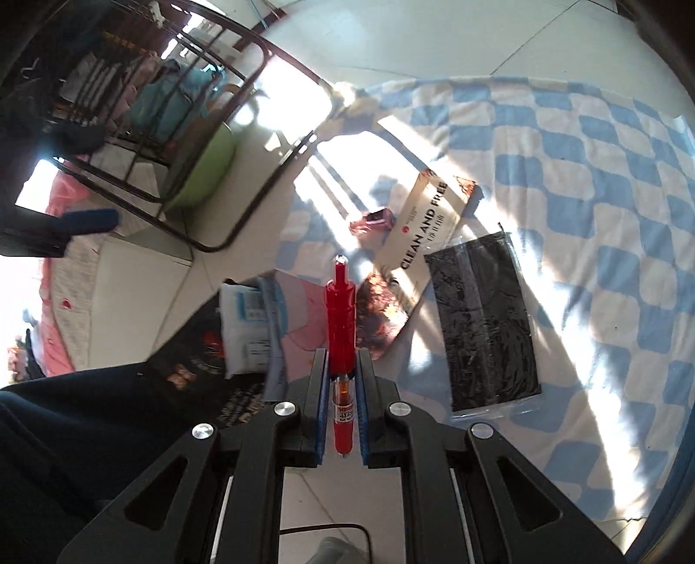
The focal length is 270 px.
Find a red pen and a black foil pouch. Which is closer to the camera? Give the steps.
Red pen: at (339, 290), depth ≈ 9.8 cm
Black foil pouch: at (486, 329), depth ≈ 22.3 cm
Compare the depths: 9.8 < 22.3
Answer: red pen
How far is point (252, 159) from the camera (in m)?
0.50
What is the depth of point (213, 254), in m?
0.48
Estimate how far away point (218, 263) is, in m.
0.46
